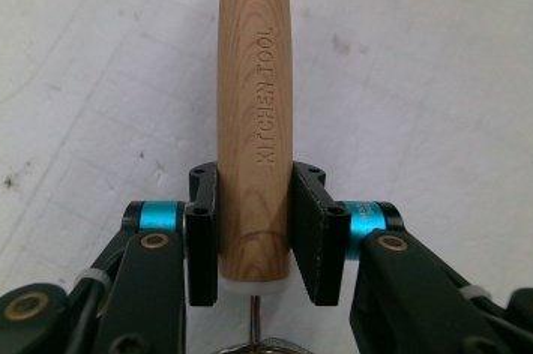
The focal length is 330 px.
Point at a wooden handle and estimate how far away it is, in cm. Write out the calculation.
Location: (254, 30)
Edges: (218, 138), (290, 138)
Size in pixels = 290 - 218 = 72 px
Actual size ≈ 1.9 cm
Depth = focal length * actual size / size in pixels = 330 * 1.9 / 72 = 8.7 cm
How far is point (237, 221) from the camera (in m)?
0.083
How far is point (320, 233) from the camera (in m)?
0.068
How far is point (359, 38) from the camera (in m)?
0.142
